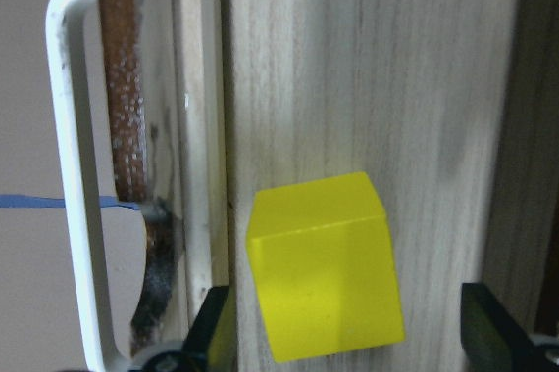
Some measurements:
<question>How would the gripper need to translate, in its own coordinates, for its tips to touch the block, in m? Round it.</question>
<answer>Shift 0.01 m left, 0.02 m up and 0.00 m back.</answer>
